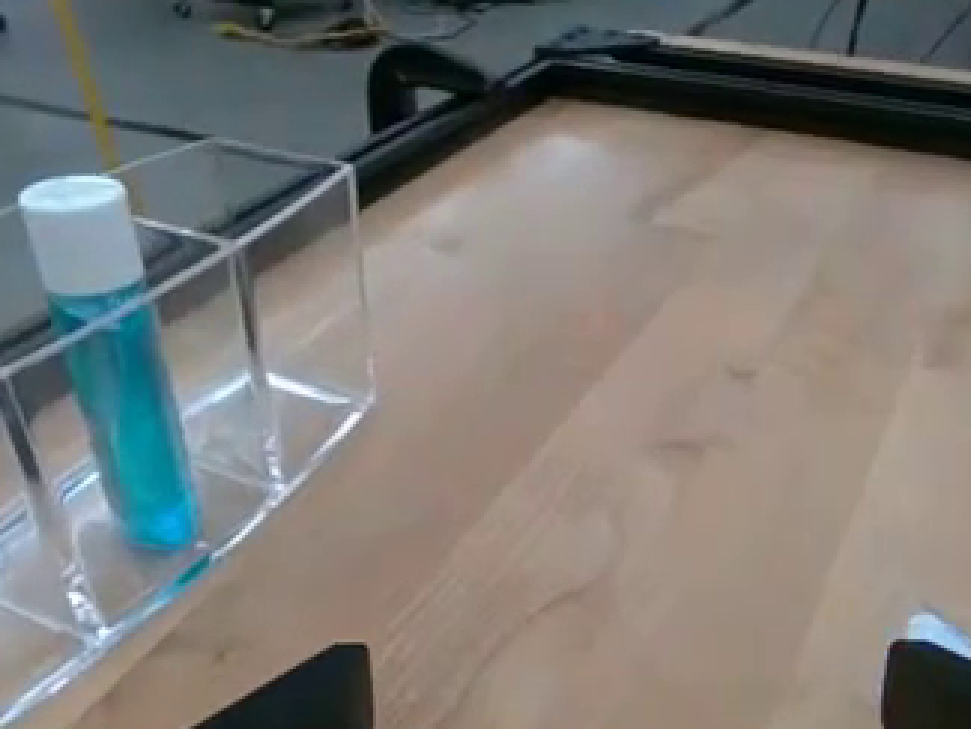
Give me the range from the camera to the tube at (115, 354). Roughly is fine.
22 cm
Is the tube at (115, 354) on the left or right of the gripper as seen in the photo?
left
